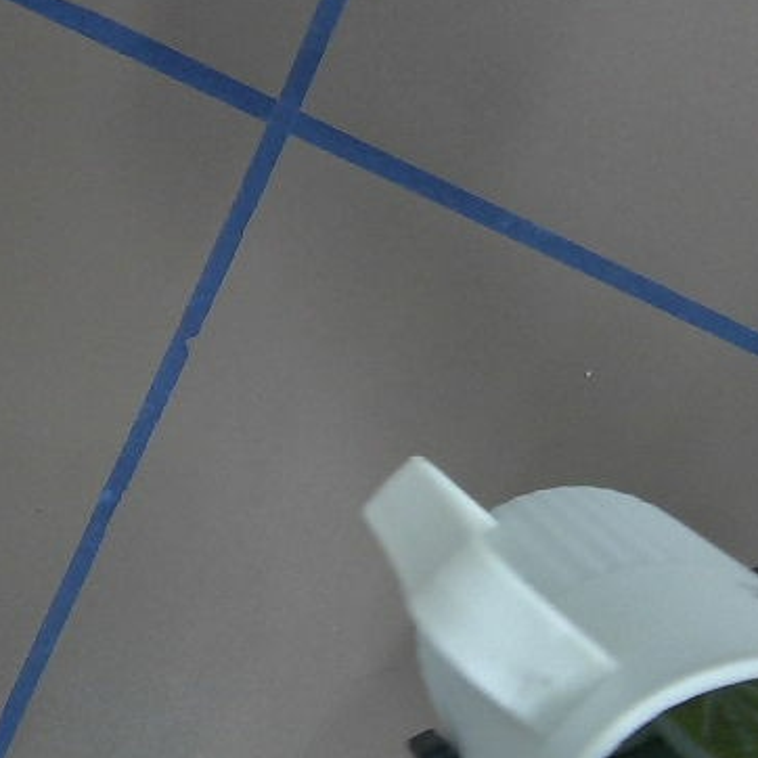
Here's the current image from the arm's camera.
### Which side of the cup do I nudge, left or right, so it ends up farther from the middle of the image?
left

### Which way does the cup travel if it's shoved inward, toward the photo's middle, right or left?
left

